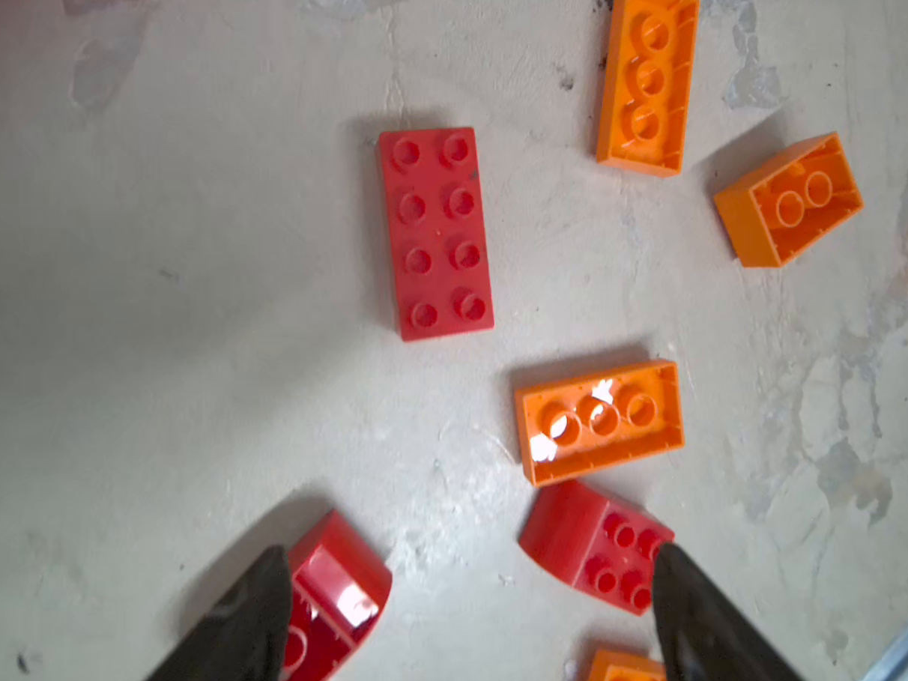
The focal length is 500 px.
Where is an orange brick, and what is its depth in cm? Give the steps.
Location: (655, 14)
Edges: (605, 72), (690, 82)
Size in pixels = √((690 − 605)² + (82 − 72)²) = 86 px
Actual size ≈ 3.3 cm
Distance = focal length × actual size / size in pixels = 500 × 3.3 / 86 = 19.2 cm
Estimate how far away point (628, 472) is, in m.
0.202
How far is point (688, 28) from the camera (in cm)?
18.8
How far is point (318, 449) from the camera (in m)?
0.173
